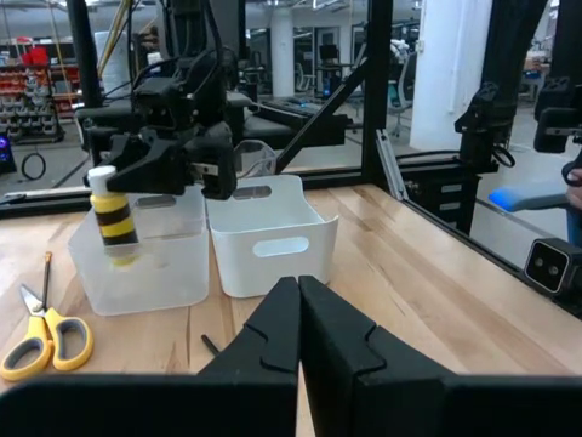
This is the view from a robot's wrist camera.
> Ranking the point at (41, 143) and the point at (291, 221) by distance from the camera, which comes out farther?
The point at (41, 143).
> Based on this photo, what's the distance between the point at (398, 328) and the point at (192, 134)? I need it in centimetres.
29.2 cm.
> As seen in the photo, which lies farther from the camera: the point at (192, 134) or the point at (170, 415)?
The point at (192, 134).
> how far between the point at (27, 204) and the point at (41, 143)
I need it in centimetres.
531.7 cm.
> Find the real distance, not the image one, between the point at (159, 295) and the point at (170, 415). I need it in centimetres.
39.4 cm.
